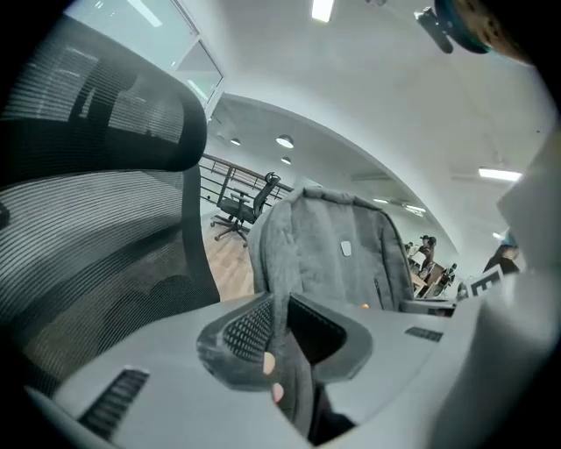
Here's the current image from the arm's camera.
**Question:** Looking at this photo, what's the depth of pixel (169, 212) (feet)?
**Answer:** 0.8 feet.

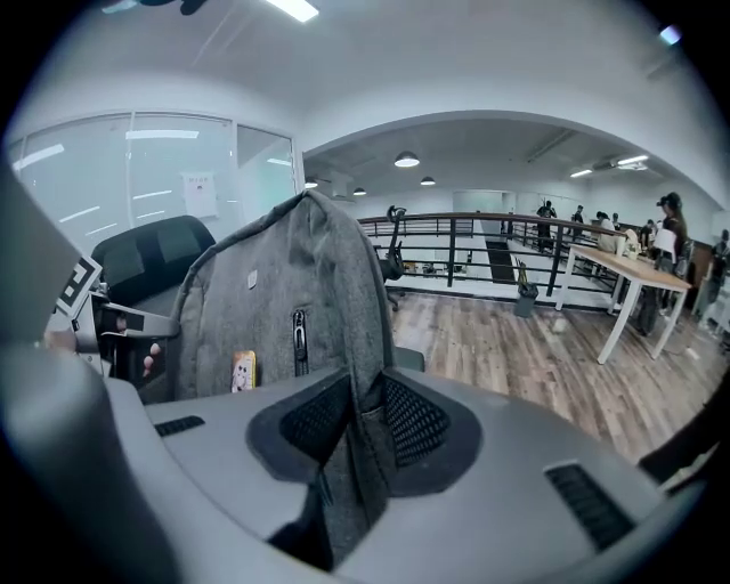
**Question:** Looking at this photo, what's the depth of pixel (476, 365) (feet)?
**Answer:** 3.3 feet.

